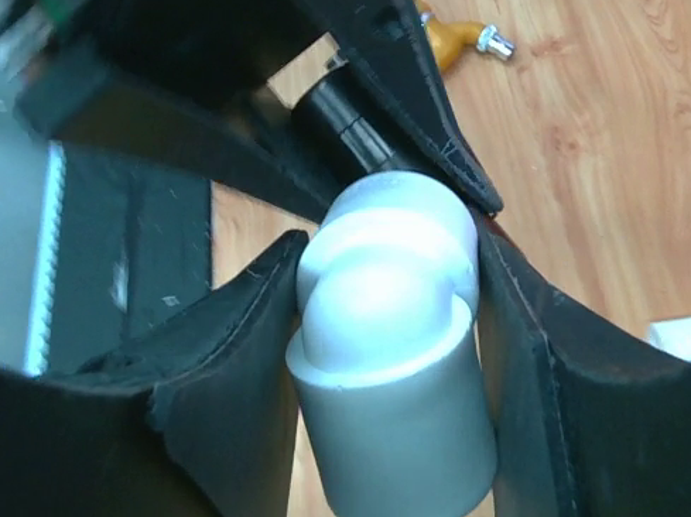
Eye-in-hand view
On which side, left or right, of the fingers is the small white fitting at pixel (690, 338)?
right
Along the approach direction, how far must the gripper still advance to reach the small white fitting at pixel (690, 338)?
approximately 8.0 centimeters
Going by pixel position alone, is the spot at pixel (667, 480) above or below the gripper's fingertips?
below
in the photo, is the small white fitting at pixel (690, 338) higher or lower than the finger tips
lower
